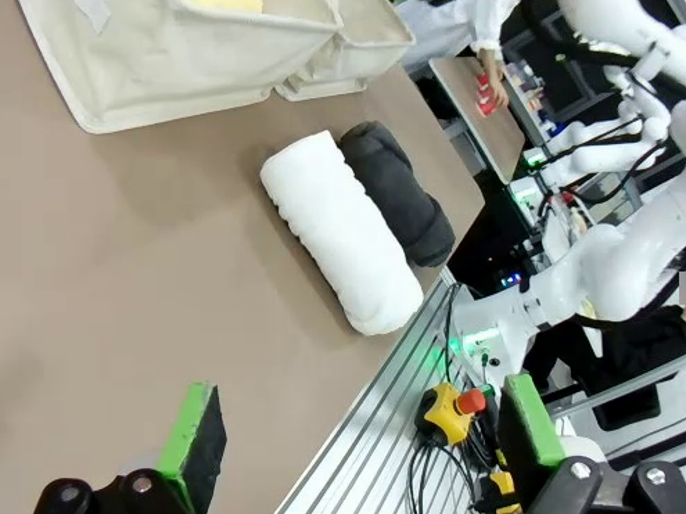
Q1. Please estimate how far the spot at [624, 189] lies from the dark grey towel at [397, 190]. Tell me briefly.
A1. Just about 267.5 cm.

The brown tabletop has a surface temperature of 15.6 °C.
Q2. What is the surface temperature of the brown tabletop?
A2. The brown tabletop's surface temperature is 15.6 °C.

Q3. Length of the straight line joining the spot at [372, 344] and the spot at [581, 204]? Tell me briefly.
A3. Close to 272.5 cm.

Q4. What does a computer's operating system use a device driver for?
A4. It uses a device driver to communicate with and control a piece of hardware.

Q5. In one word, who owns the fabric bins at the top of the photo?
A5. Unknown

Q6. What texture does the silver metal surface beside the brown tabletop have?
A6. Long parallel grooves

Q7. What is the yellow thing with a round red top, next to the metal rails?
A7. An emergency stop button

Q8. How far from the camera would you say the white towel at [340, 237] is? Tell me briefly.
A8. 48.4 cm, roughly.

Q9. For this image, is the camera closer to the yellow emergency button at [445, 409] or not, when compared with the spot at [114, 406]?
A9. No

